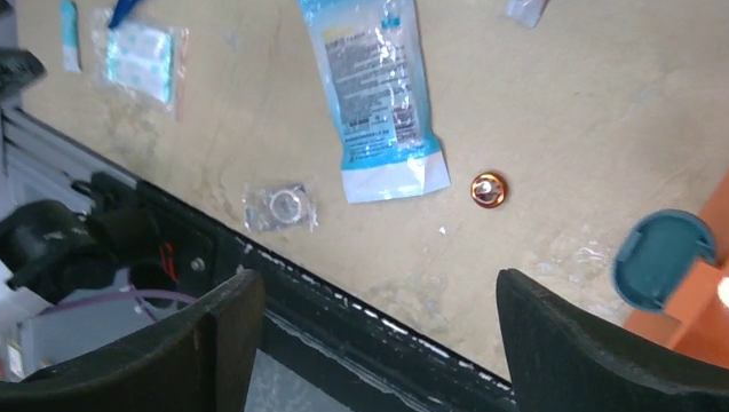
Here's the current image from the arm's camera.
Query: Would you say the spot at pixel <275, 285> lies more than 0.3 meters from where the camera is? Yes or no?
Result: Yes.
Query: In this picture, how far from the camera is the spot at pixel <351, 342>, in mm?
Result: Around 462 millimeters.
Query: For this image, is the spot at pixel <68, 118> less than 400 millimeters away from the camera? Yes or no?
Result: No.
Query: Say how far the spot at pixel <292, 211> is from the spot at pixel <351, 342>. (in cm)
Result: Around 13.4 centimeters.
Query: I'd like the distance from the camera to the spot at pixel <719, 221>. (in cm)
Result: Around 22.9 centimeters.
